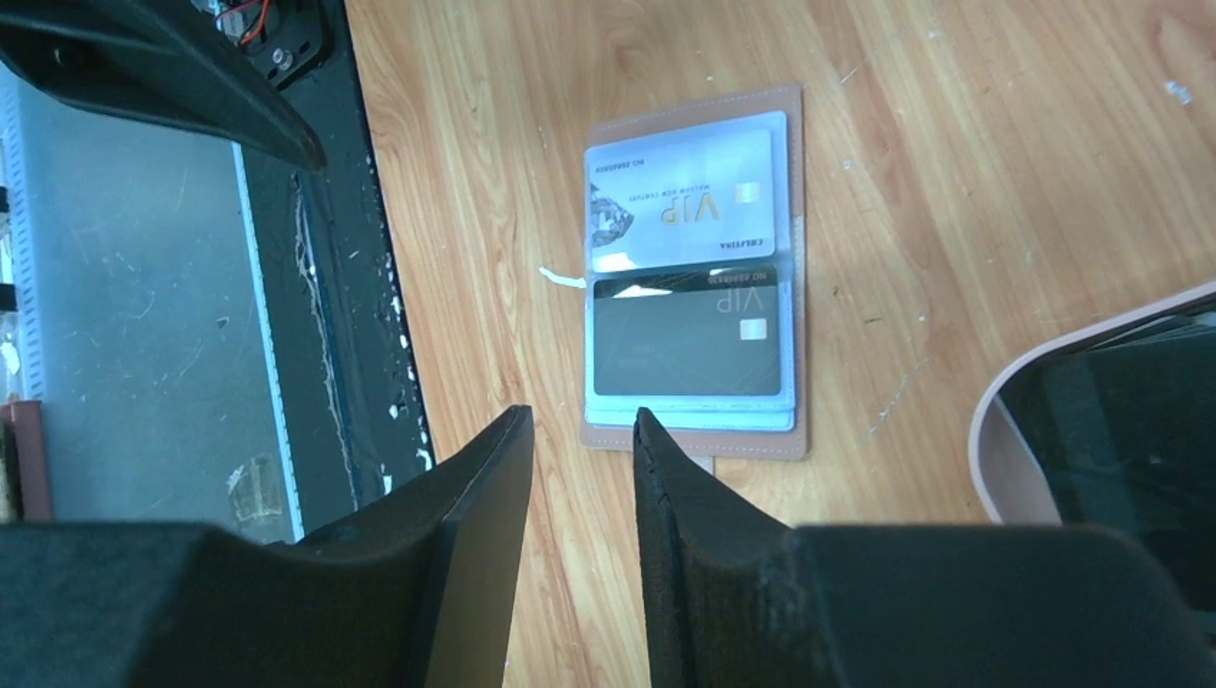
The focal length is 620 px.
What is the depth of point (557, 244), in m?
0.318
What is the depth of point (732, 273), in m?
0.261
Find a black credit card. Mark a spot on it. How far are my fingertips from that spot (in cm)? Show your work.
Where the fingertips would meet: pixel (577, 421), depth ≈ 14.9 cm
Black credit card: pixel (686, 343), depth ≈ 27.0 cm
Forward = object depth − fingertip depth = 27.0 − 14.9 = 12.1 cm
Right of the fingertips ≈ 4.2 cm
Down from the fingertips ≈ -1.8 cm
Straight-line distance = √(forward² + right² + down²) = √(12.1² + 4.2² + (-1.8)²) = 12.9 cm
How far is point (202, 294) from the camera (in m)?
0.465
